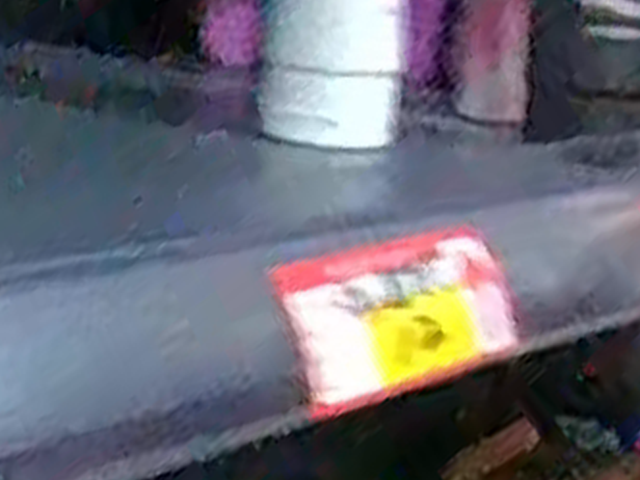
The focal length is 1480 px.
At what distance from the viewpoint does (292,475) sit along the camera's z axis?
2.717ft

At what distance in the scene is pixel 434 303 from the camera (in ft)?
1.31

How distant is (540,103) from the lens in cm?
55.5

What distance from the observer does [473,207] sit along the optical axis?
2.049 feet

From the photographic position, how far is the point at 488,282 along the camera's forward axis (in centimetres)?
41.6

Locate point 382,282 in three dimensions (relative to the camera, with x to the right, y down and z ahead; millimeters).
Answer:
(16, 11, 386)

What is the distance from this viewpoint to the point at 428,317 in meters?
0.40

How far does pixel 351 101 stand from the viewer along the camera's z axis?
0.50m

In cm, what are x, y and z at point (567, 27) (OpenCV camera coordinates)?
(8.9, -7.6, 53.3)

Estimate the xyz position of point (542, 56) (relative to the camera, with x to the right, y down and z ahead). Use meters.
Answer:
(0.082, -0.068, 0.549)

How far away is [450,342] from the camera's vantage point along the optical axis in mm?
402

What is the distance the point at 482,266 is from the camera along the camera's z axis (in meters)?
0.42

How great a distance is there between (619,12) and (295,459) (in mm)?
388
